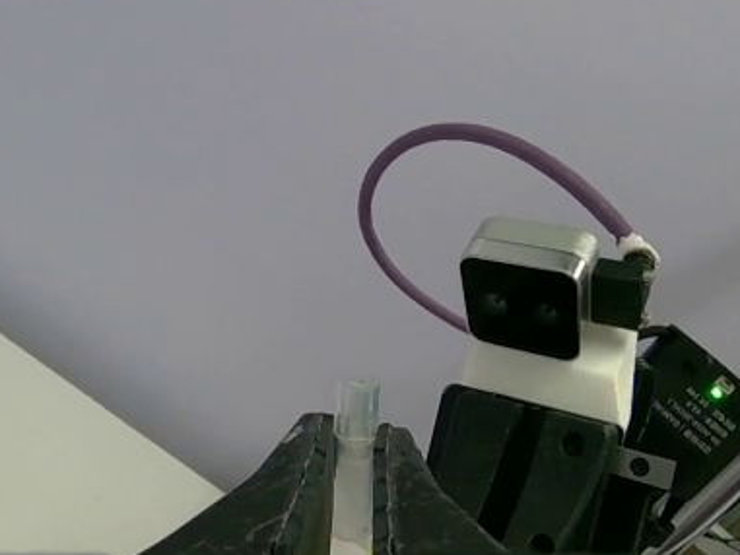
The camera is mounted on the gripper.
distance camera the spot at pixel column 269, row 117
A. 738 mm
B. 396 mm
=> A
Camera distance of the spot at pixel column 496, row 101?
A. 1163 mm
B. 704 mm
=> B
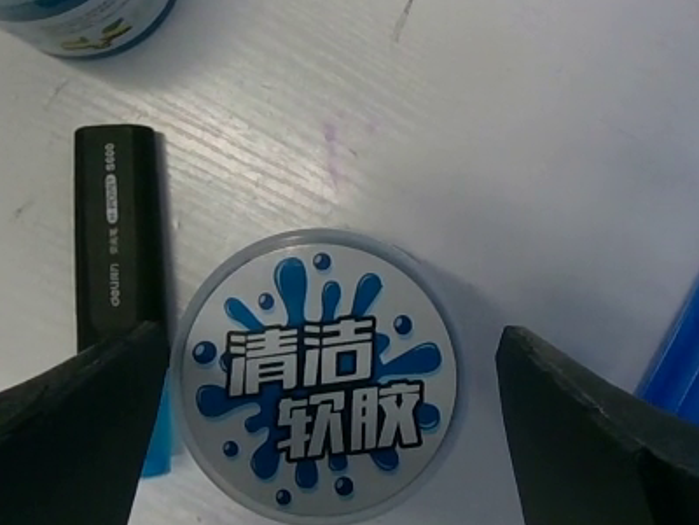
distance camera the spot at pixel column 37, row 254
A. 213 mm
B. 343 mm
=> A
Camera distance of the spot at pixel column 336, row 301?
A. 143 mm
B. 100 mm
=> A
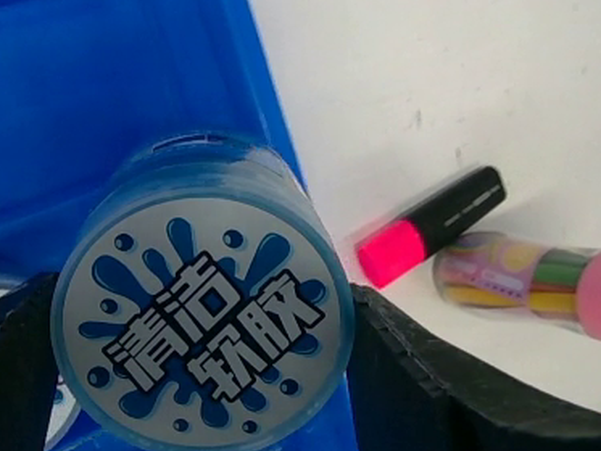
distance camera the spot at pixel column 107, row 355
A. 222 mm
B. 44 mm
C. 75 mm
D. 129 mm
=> D
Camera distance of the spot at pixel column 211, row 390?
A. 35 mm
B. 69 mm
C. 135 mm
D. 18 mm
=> C
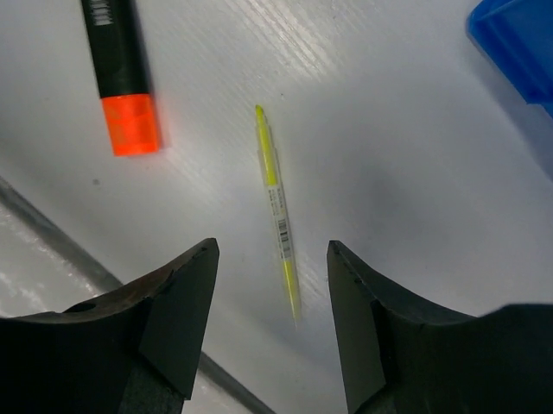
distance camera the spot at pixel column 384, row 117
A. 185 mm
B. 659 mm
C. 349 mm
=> A
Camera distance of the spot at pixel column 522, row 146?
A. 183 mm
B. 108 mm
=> A
